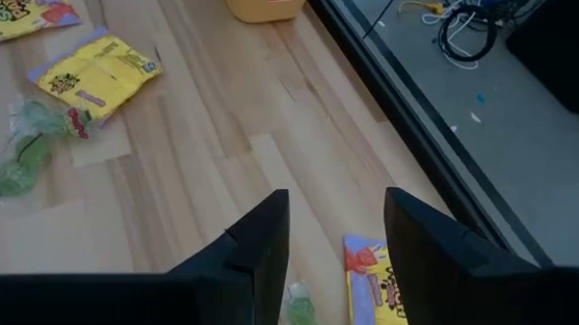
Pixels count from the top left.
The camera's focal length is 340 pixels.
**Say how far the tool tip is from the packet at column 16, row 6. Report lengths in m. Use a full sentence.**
The distance separating the packet at column 16, row 6 from the fingertips is 0.365 metres.

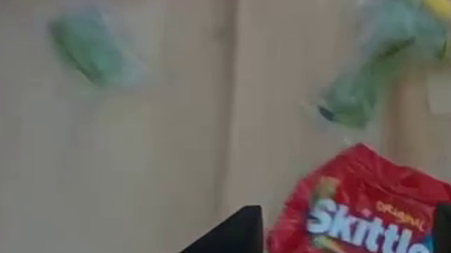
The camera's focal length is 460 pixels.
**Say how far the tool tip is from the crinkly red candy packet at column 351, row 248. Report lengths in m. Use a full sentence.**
The distance separating the crinkly red candy packet at column 351, row 248 from the fingertips is 0.076 metres.

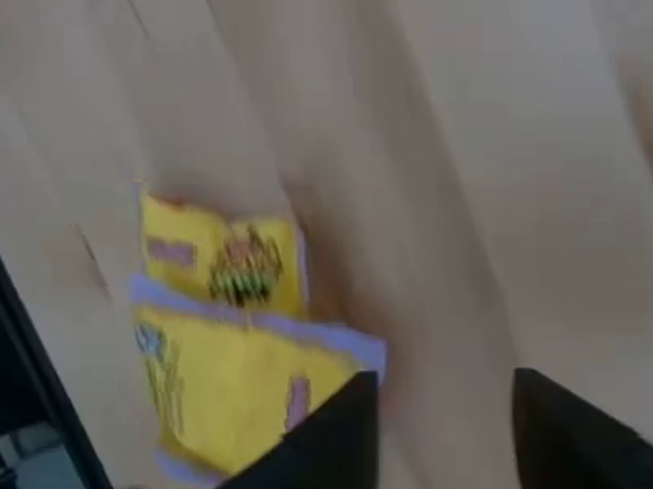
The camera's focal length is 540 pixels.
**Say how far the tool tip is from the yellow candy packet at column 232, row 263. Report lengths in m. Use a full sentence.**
The distance separating the yellow candy packet at column 232, row 263 from the fingertips is 0.073 metres.

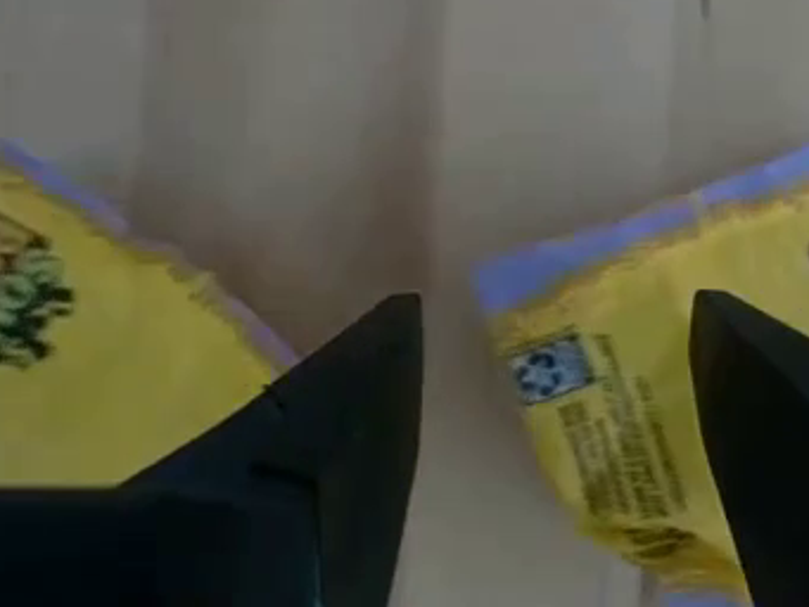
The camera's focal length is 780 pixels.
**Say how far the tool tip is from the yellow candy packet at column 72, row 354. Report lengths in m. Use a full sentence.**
The distance separating the yellow candy packet at column 72, row 354 from the fingertips is 0.066 metres.

